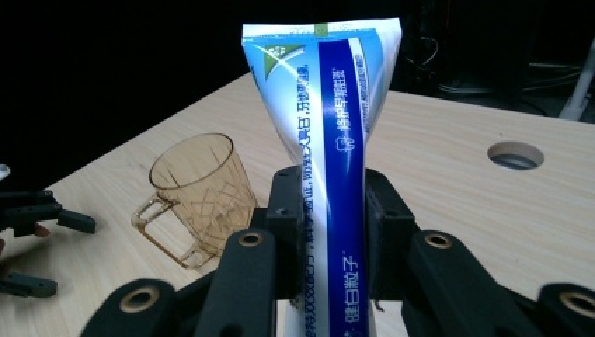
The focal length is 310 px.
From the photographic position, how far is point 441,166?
1.078ft

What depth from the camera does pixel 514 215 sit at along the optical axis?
26.4cm

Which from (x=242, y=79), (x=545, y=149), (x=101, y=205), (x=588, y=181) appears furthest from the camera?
(x=242, y=79)

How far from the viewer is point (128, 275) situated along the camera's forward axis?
12.41 inches

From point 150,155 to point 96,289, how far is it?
24.3cm

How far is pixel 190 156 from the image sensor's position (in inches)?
11.58

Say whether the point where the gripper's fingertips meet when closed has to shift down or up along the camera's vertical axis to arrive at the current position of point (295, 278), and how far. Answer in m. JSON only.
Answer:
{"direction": "down", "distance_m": 0.021}

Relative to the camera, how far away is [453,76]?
1679 millimetres

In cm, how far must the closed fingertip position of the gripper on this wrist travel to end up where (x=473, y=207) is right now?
23.0

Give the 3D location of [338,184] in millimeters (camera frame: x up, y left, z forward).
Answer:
(-4, -11, 83)

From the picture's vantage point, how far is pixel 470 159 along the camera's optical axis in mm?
327

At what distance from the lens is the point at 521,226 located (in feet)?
0.836

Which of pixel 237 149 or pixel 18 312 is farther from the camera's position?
pixel 237 149

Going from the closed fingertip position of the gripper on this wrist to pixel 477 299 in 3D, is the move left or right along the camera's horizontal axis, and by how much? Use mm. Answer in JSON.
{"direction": "right", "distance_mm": 22}

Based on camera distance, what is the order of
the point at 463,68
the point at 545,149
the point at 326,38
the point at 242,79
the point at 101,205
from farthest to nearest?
1. the point at 463,68
2. the point at 242,79
3. the point at 101,205
4. the point at 545,149
5. the point at 326,38

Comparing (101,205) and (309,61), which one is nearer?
(309,61)

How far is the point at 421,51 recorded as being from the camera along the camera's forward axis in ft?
4.921

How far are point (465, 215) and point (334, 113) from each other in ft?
0.805

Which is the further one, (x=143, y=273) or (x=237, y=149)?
(x=237, y=149)

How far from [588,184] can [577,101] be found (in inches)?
48.67

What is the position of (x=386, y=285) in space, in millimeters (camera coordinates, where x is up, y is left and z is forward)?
(-29, -22, 76)

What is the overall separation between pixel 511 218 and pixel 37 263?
1.688 ft

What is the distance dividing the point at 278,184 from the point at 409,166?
283 millimetres

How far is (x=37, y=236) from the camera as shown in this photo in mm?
405

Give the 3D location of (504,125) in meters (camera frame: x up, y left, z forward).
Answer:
(0.050, -0.243, 0.355)

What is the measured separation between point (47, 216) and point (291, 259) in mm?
401

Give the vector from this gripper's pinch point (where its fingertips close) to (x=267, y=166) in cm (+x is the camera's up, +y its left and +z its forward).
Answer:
(0.9, 4.8, 29.0)
